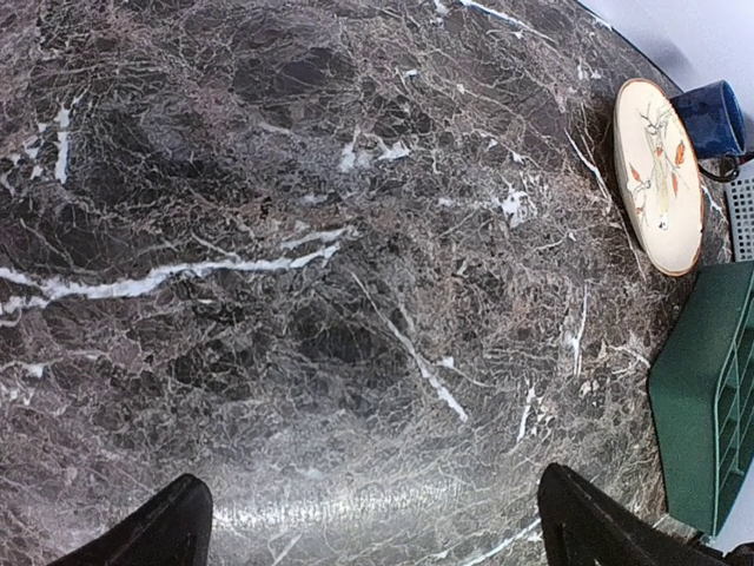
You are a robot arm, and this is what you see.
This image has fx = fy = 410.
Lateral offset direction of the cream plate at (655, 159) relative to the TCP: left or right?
Right.
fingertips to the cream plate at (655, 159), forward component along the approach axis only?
0.288 m.
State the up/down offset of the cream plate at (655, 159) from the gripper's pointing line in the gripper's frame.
0.071 m up.
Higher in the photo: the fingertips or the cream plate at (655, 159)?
The cream plate at (655, 159).
